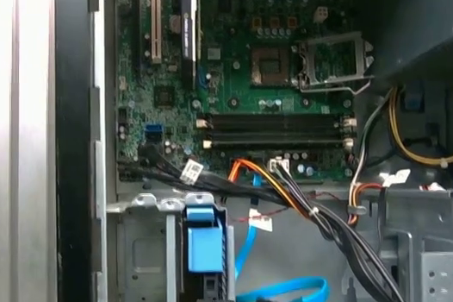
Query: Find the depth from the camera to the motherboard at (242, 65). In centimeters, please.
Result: 35.3 centimeters
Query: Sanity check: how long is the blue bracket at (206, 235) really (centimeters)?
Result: 4.0 centimeters
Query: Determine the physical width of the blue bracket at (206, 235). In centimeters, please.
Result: 2.2 centimeters
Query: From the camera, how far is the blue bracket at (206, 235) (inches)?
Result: 8.2 inches
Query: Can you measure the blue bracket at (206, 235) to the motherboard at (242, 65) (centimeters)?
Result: 21.5 centimeters
